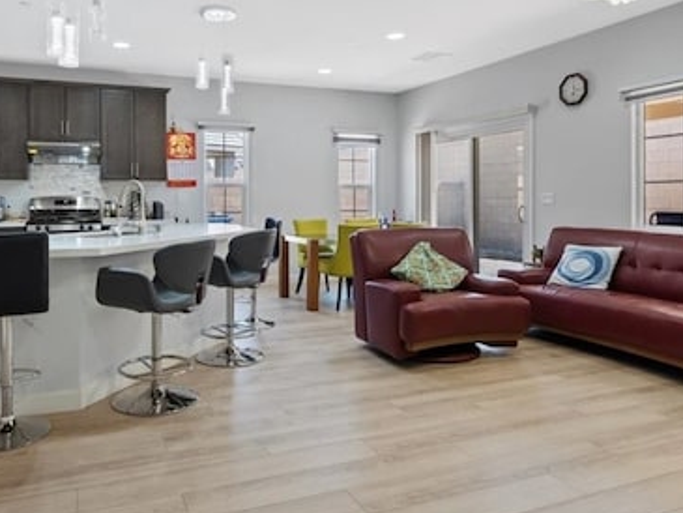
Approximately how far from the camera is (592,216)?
18.8 ft

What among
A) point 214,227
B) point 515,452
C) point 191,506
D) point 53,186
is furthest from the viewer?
point 53,186

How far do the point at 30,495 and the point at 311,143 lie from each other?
21.0 feet

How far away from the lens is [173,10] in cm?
446

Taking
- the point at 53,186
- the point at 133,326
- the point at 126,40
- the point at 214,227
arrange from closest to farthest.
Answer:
the point at 133,326 < the point at 214,227 < the point at 126,40 < the point at 53,186

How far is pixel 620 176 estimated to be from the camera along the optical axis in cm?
544

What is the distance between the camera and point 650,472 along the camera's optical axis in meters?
2.71

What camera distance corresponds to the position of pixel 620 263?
4929 mm

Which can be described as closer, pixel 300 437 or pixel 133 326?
pixel 300 437

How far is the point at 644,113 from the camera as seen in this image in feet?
17.4

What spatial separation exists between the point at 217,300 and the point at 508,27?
378 centimetres

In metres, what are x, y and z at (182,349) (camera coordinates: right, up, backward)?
(-1.19, -0.68, -4.10)

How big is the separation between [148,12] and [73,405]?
325cm

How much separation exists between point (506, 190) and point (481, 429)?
4488mm

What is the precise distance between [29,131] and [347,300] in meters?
4.16

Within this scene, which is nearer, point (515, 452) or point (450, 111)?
point (515, 452)

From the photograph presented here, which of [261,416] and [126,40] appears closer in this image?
[261,416]

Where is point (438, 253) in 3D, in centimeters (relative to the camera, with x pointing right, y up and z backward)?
(78, 4, -470)

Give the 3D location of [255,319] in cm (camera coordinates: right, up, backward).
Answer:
(-78, -55, -499)

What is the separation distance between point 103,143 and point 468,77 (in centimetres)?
465

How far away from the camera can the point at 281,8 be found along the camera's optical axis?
452cm

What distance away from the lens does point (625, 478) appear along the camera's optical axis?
2.65m

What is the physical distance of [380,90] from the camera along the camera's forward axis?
837cm
